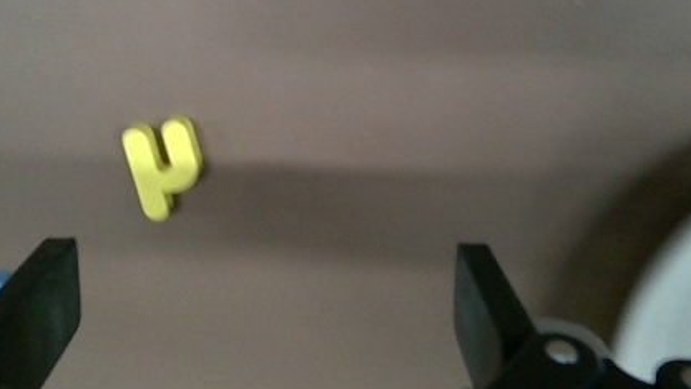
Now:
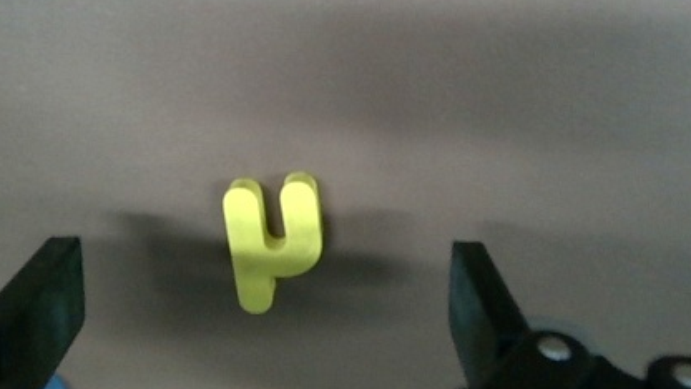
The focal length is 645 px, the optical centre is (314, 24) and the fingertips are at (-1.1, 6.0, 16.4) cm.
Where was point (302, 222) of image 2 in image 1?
[181, 152]
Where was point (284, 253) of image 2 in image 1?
[172, 174]
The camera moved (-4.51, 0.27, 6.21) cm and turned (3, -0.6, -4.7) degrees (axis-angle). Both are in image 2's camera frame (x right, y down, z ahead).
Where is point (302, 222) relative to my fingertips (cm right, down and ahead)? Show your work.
In image 1: (181, 152)
Lens distortion: small
With the camera's turn undone = (181, 152) rotated by (-3, 0.6, 4.7) degrees = (175, 176)
Parallax in x = 175 - 302 = -127 px
Pixels from centre = 175 - 314 = -139 px
Depth = (focal length * move right - pixels from centre * move ahead) / parallax = (645 * (-4.51) - (-139) * 6.21) / (-127) = (-2908.95 - (-863.19)) / (-127) = -2045.76 / (-127) = 16.1 cm
Right of the camera = (x - centre x) * depth / focal length = (302 - 314) * 16.1 / 645 = -0.3 cm
Down from the camera = (y - centre y) * depth / focal length = (222 - 24) * 16.1 / 645 = 4.9 cm
Offset = (right, down, depth) - fingertips = (-0.3, 4.9, 16.1) - (-1.1, 6.0, 16.4) = (0.8, -1.1, -0.3) cm
Between the fingers? maybe
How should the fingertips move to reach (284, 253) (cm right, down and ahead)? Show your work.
In image 1: (172, 174)
Lens distortion: small
With the camera's turn undone = (172, 174) rotated by (-3, 0.6, 4.7) degrees = (164, 198)
Parallax in x = 164 - 284 = -120 px
Pixels from centre = 164 - 314 = -150 px
Depth = (focal length * move right - pixels from centre * move ahead) / parallax = (645 * (-4.51) - (-150) * 6.21) / (-120) = (-2908.95 - (-931.5)) / (-120) = -1977.45 / (-120) = 16.5 cm
Right of the camera = (x - centre x) * depth / focal length = (284 - 314) * 16.5 / 645 = -0.8 cm
Down from the camera = (y - centre y) * depth / focal length = (253 - 24) * 16.5 / 645 = 5.9 cm
Offset = (right, down, depth) - fingertips = (-0.8, 5.9, 16.5) - (-1.1, 6.0, 16.4) = (0.3, -0.1, 0.1) cm
Between the fingers? yes
